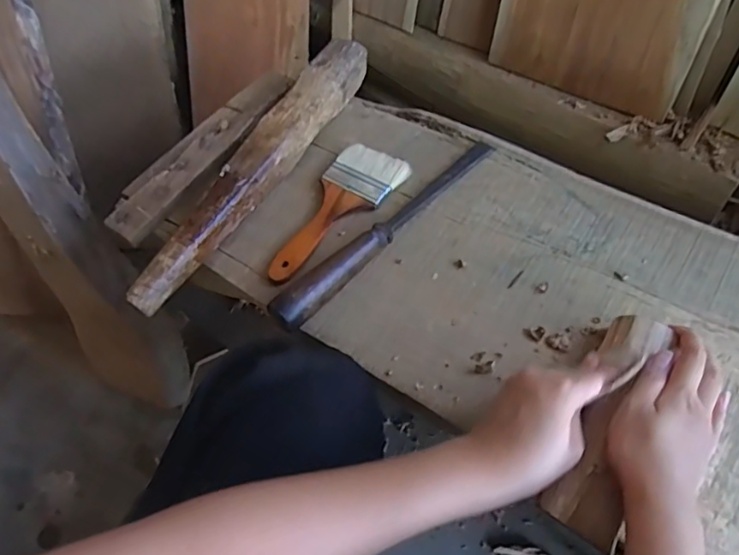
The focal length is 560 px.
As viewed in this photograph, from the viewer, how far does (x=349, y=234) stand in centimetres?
56.5

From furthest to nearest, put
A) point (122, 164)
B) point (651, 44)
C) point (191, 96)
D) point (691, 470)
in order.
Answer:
1. point (191, 96)
2. point (122, 164)
3. point (651, 44)
4. point (691, 470)

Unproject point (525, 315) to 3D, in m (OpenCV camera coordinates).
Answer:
(0.141, 0.035, 0.502)

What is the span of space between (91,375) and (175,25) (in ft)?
1.79

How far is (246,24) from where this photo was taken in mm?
867

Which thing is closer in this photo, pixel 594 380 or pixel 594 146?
pixel 594 380

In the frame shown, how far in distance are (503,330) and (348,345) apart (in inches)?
5.54

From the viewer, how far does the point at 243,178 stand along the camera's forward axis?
0.55 m

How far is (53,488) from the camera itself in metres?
0.78

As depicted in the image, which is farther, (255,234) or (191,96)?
(191,96)

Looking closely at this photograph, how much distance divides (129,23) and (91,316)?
38.2cm

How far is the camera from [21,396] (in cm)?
83.6

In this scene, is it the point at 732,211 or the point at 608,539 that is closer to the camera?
the point at 608,539

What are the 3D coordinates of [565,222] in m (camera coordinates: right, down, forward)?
(0.194, -0.055, 0.548)

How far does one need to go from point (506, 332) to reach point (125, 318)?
0.49 m

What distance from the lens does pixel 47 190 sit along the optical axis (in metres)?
0.65

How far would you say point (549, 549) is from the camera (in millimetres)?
690

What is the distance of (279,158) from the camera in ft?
1.88

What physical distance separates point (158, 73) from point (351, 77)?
1.051 feet

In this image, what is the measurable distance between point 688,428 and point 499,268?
206mm

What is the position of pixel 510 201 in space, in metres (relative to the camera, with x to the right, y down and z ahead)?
(0.144, -0.077, 0.566)

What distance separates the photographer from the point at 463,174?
1.918ft

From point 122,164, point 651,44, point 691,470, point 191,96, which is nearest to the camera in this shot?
point 691,470
